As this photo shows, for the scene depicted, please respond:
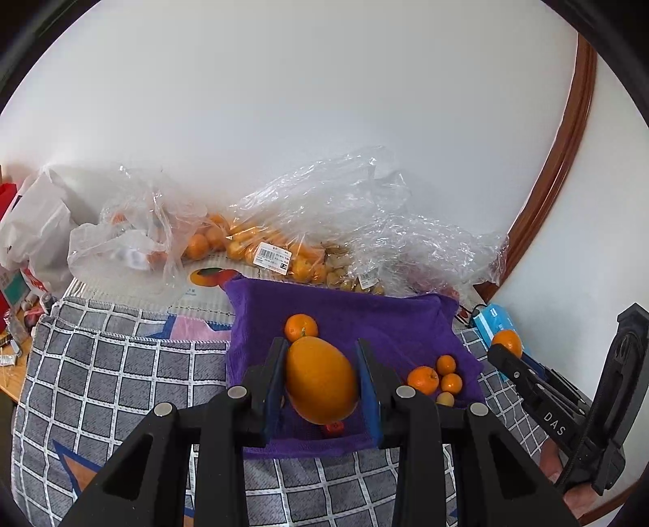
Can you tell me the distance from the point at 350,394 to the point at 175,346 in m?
0.233

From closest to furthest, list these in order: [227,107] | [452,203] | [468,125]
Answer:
[227,107] < [468,125] < [452,203]

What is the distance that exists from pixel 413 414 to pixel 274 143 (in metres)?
0.411

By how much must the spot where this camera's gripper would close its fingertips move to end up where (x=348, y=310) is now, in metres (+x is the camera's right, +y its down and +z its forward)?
(0.041, 0.007, 0.234)

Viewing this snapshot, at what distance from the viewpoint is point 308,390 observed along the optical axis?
3.63 inches

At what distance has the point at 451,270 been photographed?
386 mm

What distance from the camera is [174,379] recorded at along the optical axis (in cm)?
21.5

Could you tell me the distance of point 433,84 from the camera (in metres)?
0.308

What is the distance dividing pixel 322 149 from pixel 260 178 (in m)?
0.117

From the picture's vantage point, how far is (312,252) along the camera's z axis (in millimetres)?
398

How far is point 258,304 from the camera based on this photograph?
0.968 ft

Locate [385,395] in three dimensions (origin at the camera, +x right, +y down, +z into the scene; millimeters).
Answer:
(21, 37, 73)

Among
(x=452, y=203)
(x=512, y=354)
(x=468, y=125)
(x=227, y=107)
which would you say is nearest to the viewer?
(x=512, y=354)

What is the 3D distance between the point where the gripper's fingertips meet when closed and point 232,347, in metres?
0.146

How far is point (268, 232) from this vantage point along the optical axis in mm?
376

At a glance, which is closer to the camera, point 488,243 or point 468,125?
point 468,125

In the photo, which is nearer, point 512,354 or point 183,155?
point 512,354

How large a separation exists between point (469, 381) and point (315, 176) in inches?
15.13

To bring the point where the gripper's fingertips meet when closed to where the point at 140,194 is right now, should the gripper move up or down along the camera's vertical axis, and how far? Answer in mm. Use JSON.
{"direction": "up", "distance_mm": 124}

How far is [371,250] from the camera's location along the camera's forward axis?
395mm

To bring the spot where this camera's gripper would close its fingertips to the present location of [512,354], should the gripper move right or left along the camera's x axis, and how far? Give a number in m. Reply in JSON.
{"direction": "right", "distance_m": 0.158}

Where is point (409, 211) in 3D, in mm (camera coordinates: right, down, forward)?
(182, -143, 474)

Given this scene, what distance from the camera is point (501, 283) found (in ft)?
2.039

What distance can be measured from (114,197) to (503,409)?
628mm

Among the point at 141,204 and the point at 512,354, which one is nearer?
the point at 512,354

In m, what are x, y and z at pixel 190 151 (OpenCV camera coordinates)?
(-0.217, -0.219, 0.334)

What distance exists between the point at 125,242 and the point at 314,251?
0.280 metres
